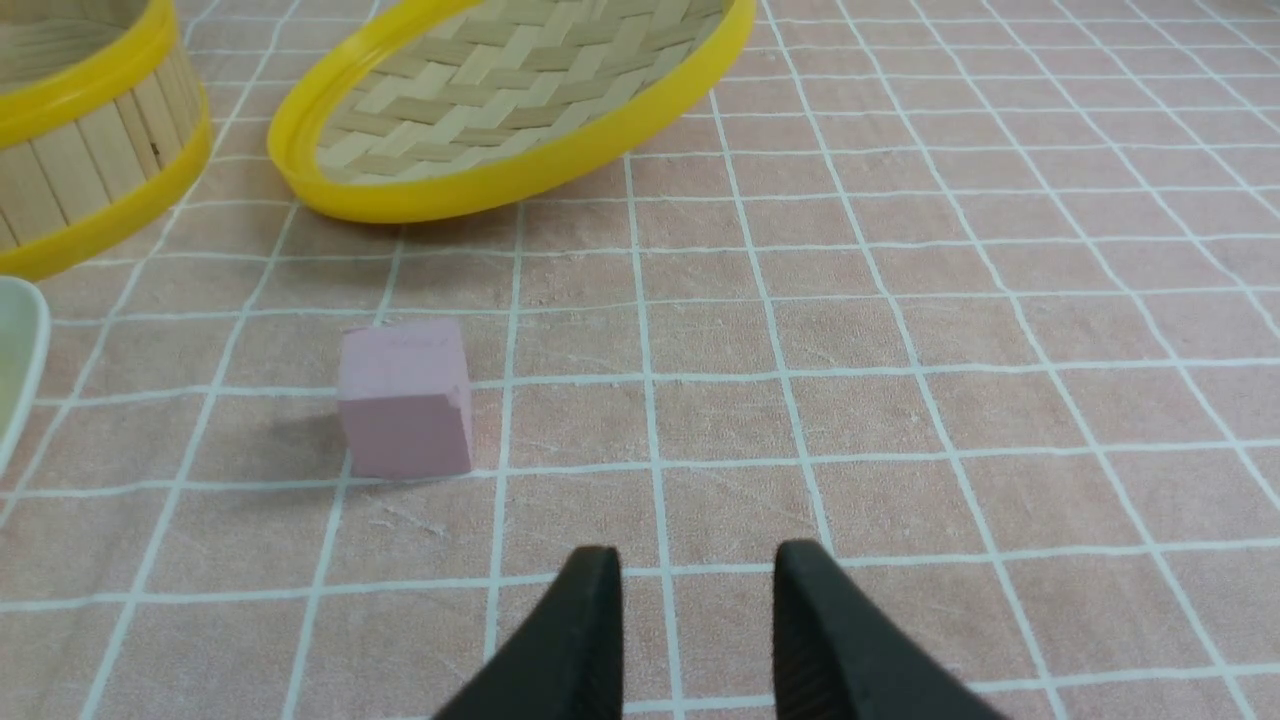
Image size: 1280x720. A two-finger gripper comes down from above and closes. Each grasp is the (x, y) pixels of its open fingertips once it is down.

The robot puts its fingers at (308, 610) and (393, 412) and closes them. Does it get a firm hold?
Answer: No

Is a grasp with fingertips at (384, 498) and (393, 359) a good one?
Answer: Yes

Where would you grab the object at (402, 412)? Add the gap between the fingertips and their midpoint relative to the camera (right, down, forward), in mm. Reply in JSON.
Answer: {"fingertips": [[321, 426], [508, 412]], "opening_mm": 58, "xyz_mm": [-77, 14, 286]}

